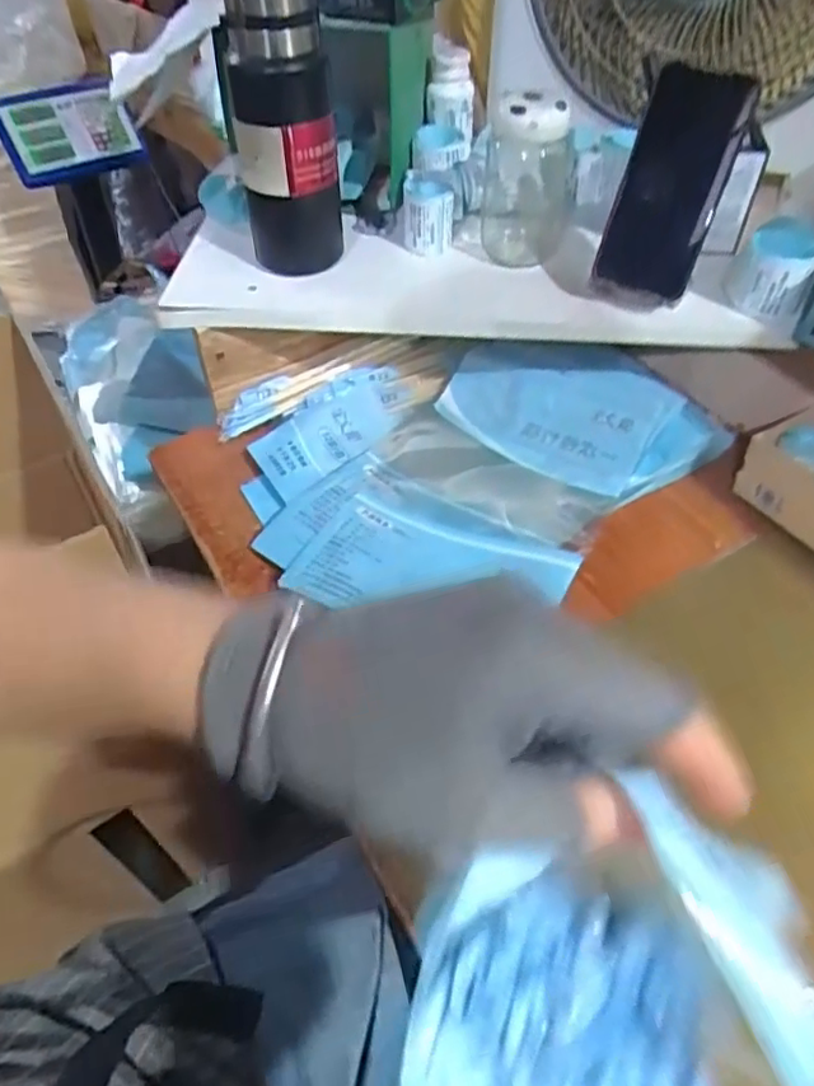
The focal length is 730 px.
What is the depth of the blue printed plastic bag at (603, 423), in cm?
67.9
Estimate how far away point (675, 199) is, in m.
0.573
